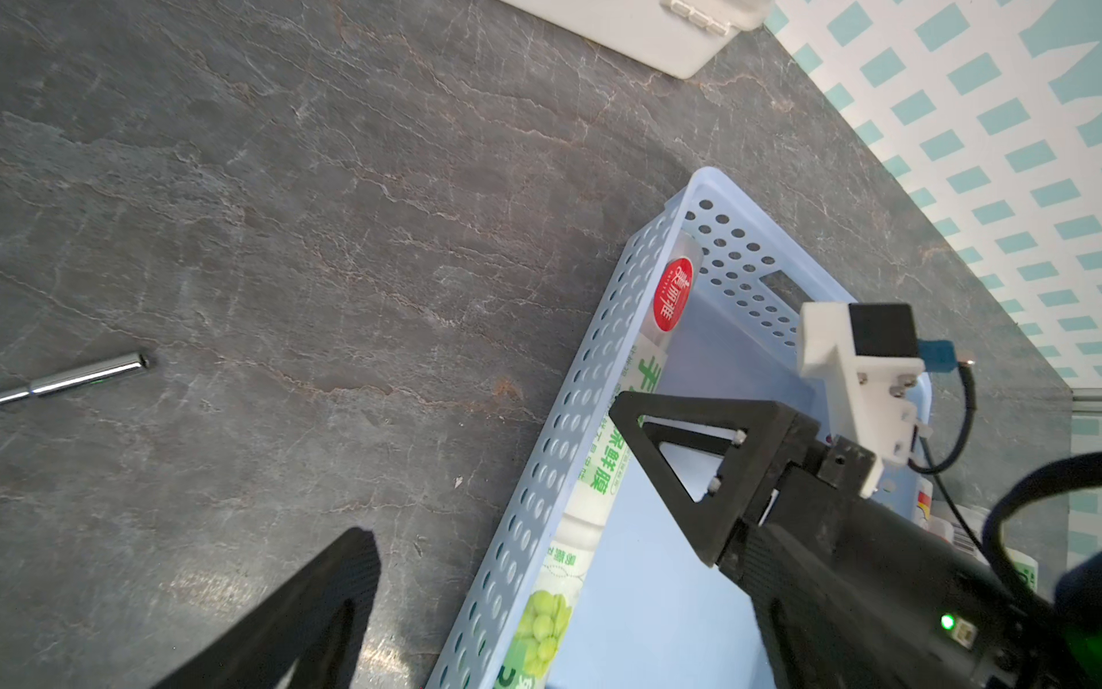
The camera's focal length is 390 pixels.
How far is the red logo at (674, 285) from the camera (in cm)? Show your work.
Actual size ≈ 5.0 cm
Edges: (660, 328), (684, 258)
Apparent size = √((684 - 660)² + (328 - 258)²) = 74 px
Depth = focal length · actual size / apparent size = 390 · 5.0 / 74 = 26.4 cm
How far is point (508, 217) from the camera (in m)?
0.265
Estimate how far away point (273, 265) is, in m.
0.209
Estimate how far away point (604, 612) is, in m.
0.253
